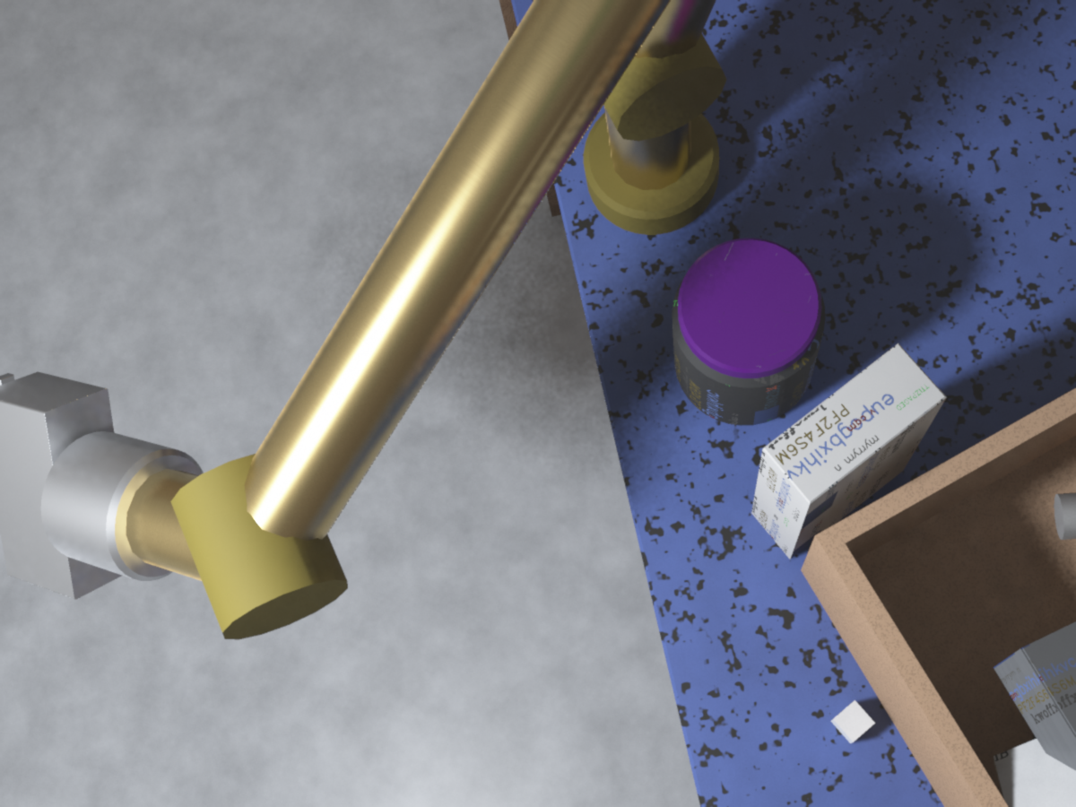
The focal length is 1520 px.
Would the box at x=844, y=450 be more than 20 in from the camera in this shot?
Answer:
yes
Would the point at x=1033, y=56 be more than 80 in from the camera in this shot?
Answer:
no
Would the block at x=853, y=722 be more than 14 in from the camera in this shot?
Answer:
yes
